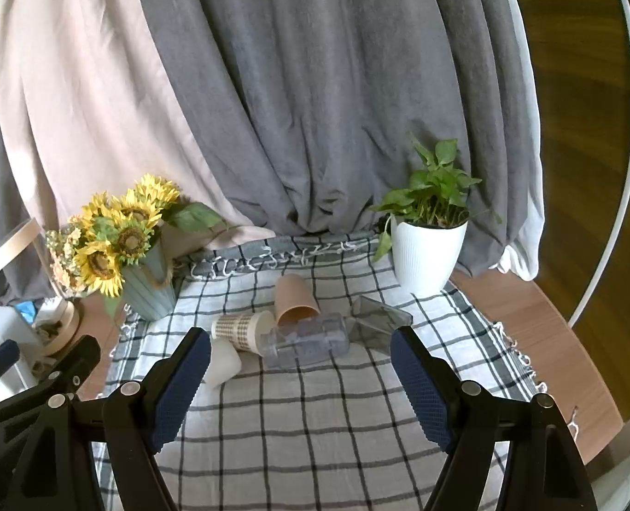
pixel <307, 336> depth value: 15.3 inches.
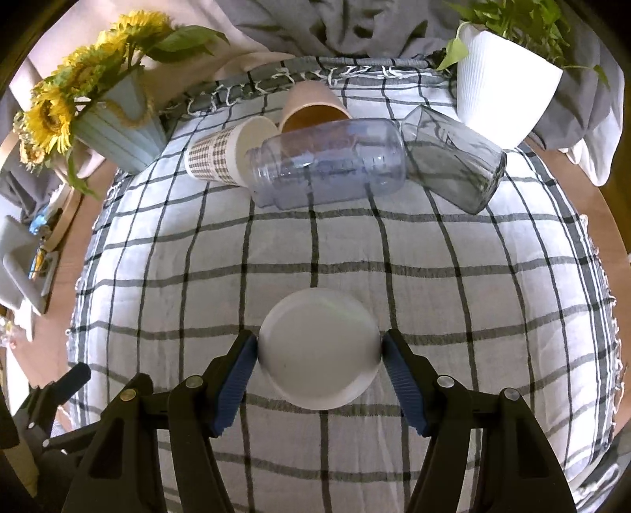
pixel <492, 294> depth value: 6.3 inches.
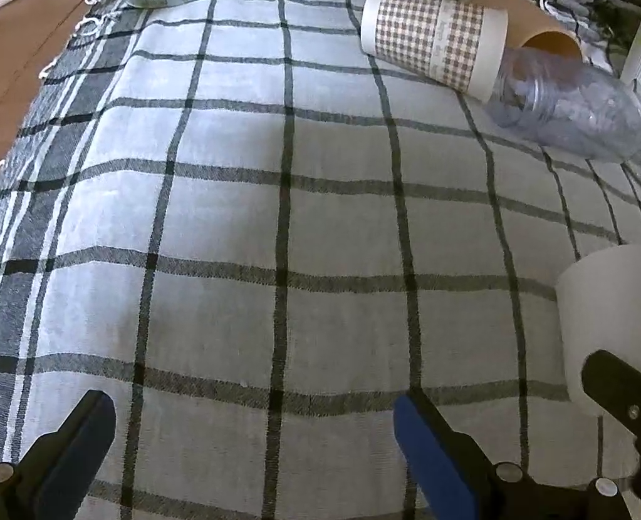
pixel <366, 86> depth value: 9.2 inches.
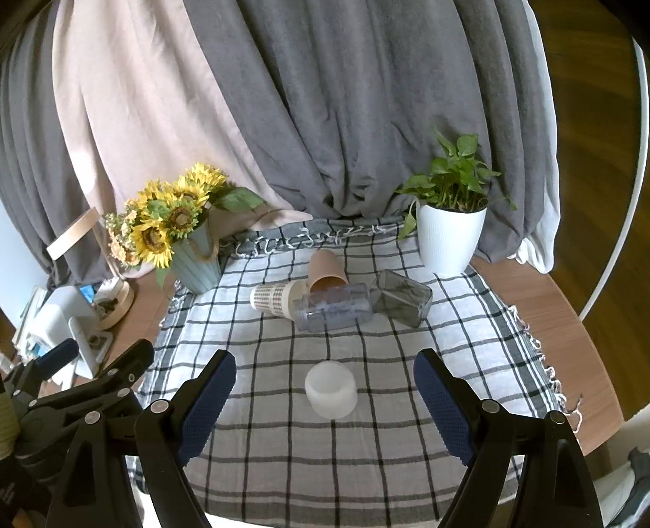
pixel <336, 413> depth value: 11.9 inches.
